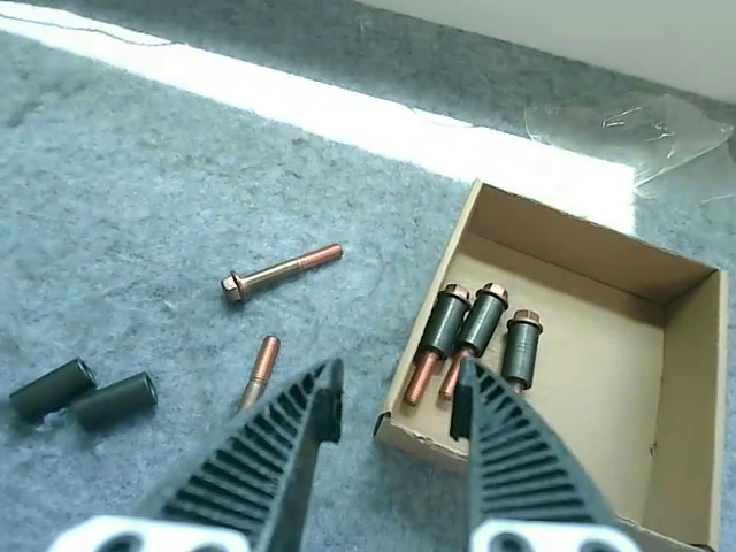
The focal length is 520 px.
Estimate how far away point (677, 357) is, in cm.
30.3
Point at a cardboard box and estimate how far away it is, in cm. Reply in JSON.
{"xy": [629, 388], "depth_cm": 30.7}
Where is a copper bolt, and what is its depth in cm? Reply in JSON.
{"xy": [238, 286], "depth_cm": 29.6}
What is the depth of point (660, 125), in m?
0.405
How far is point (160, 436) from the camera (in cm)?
26.5
